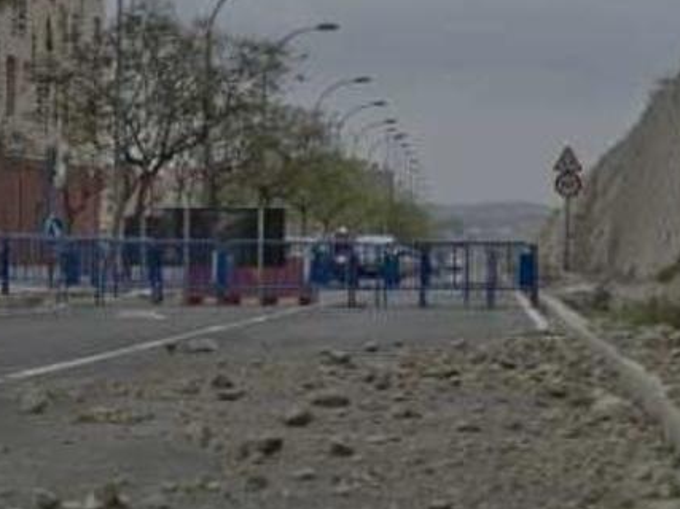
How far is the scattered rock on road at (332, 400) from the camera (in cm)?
1472.7
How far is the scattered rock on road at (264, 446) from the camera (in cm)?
1160.2
